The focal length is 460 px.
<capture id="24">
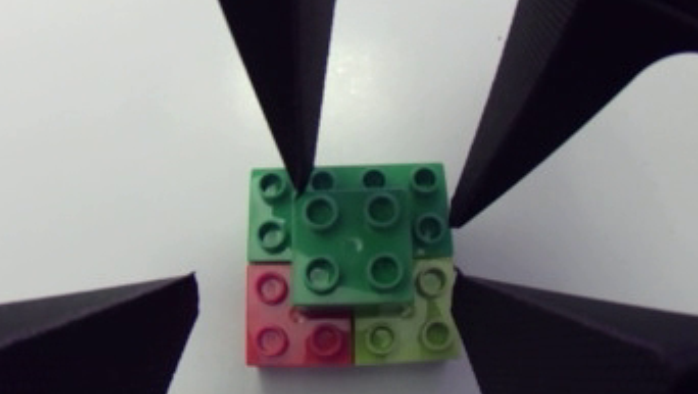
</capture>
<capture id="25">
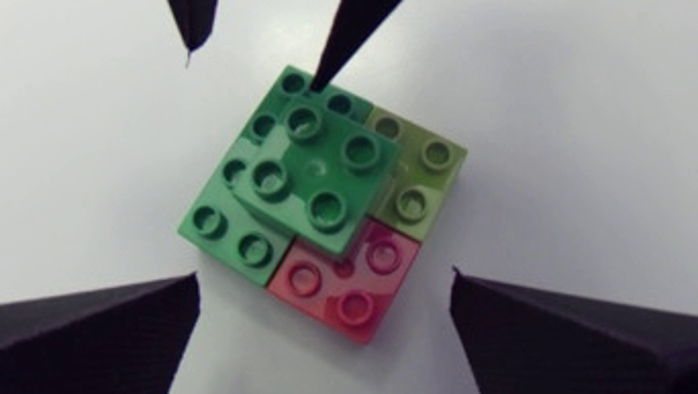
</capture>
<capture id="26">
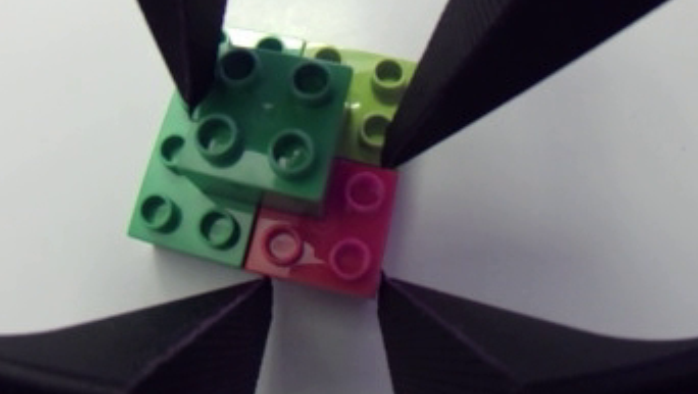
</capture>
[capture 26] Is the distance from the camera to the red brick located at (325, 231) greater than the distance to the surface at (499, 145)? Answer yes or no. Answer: No
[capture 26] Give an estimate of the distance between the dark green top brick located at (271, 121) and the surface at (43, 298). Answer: ~9.4 cm
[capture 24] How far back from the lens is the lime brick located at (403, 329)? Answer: ~12.8 cm
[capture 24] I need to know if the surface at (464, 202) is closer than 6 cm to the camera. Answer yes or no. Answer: No
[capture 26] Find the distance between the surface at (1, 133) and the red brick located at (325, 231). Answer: ~12.3 cm
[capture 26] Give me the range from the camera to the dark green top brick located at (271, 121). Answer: ~9.4 cm
